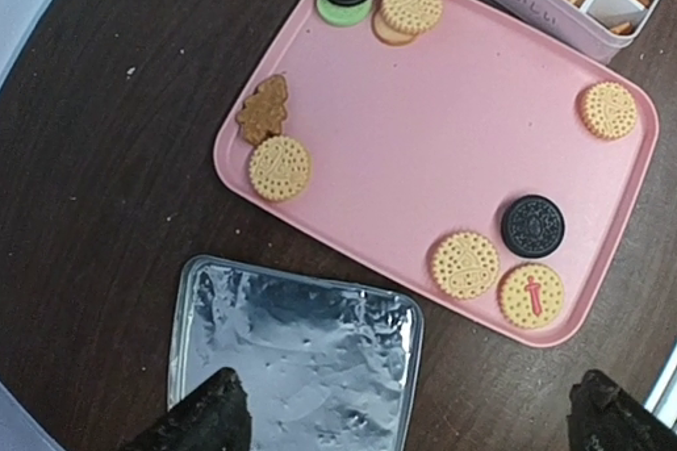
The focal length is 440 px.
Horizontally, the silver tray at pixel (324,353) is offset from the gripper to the left.
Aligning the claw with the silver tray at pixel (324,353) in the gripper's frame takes 2.4 in to the left and 6.3 in down.
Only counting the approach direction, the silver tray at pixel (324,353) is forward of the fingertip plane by 6.2 in.
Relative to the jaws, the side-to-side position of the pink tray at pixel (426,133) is 0.5 in to the right.
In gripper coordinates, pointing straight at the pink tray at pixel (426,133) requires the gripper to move down.
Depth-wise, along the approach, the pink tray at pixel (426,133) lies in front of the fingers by 9.7 in.
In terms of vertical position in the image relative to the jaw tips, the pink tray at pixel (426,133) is further up.
